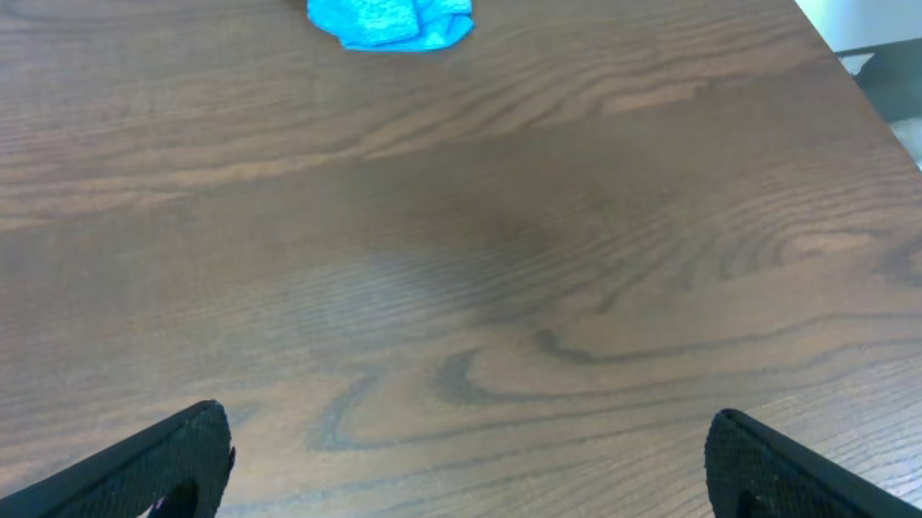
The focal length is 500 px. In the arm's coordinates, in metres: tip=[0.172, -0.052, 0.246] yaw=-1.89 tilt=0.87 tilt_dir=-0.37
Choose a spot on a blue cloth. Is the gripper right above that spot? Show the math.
Blue cloth: at (382, 20)
Spot straight below the gripper: (442, 479)
Gap right in the image ~ -0.064 m
Gap up in the image ~ 0.377 m
Image right, in the arm's axes = (cos(yaw), sin(yaw)) = (cos(-1.89), sin(-1.89)) = (-0.314, -0.949)
Image up, in the arm's axes = (-sin(yaw), cos(yaw)) = (0.949, -0.314)
Move = gap right * image right + gap up * image up = -0.064 * (-0.314, -0.949) + 0.377 * (0.949, -0.314) = (0.378, -0.058) m
New position = tip + move = (0.172, -0.052) + (0.378, -0.058) = (0.550, -0.110) m
Distance to move = sqrt(0.378**2 + (-0.058)**2) = 0.382 m
Lined up (within 0.02 m)? 0.382 >= 0.02, so no
